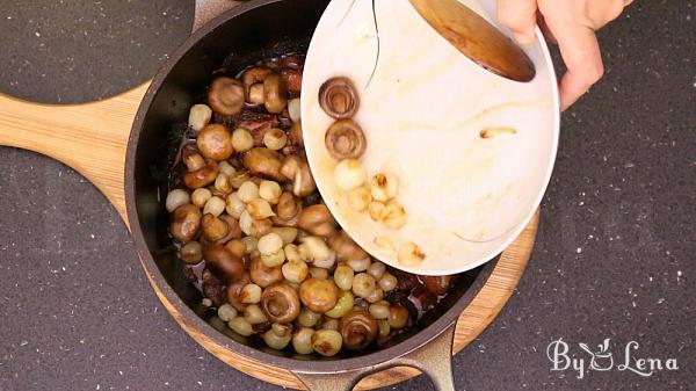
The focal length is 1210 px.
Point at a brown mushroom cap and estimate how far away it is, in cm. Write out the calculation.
Position in the image: (265, 164)
Opposite edges: (245, 153), (284, 176)
Apparent span = √((284 - 245)² + (176 - 153)²) = 45 px
Actual span ≈ 3.3 cm
Distance from the camera = focal length × actual span / apparent span = 1210 × 3.3 / 45 = 88.7 cm
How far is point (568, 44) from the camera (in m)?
0.74
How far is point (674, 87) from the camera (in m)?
0.96
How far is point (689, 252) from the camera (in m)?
0.95
